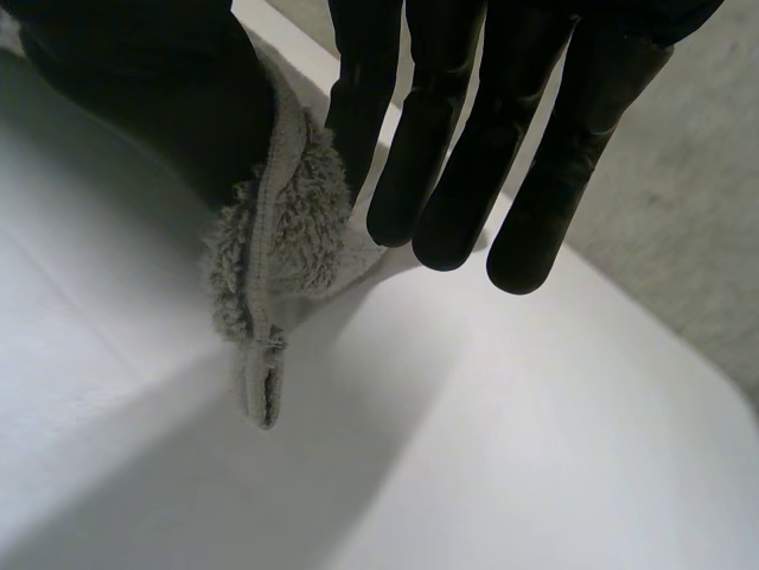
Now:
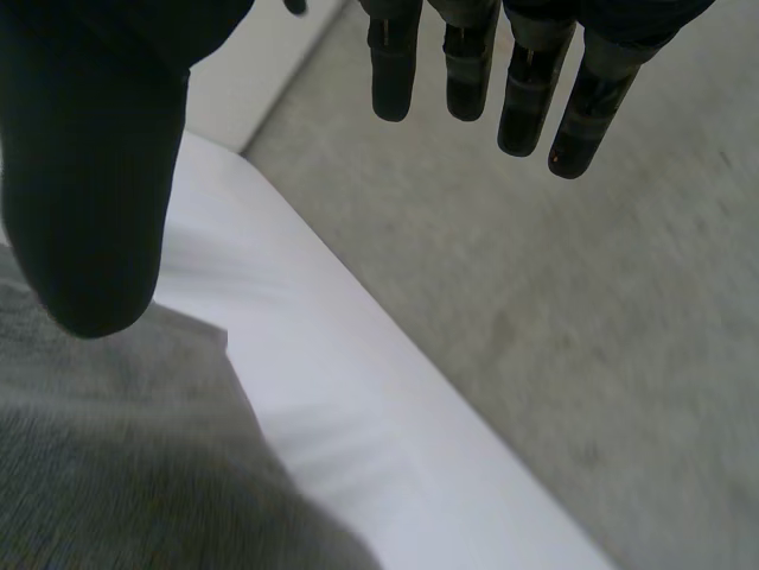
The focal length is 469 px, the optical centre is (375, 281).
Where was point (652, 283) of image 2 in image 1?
out of view
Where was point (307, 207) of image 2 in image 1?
out of view
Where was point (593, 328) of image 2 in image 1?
out of view
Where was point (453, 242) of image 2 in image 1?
out of view
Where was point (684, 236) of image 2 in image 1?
out of view
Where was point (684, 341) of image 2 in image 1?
out of view
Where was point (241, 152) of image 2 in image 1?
out of view
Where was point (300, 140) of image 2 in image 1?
out of view
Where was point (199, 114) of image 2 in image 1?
out of view
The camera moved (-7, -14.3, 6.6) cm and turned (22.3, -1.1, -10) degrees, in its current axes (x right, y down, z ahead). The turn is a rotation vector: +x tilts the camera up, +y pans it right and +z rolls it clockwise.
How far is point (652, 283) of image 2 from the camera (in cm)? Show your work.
In image 1: out of view, so can't triangulate
Estimated depth ≈ 54.7 cm
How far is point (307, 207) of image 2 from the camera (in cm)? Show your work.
In image 1: out of view, so can't triangulate
Estimated depth ≈ 82.4 cm
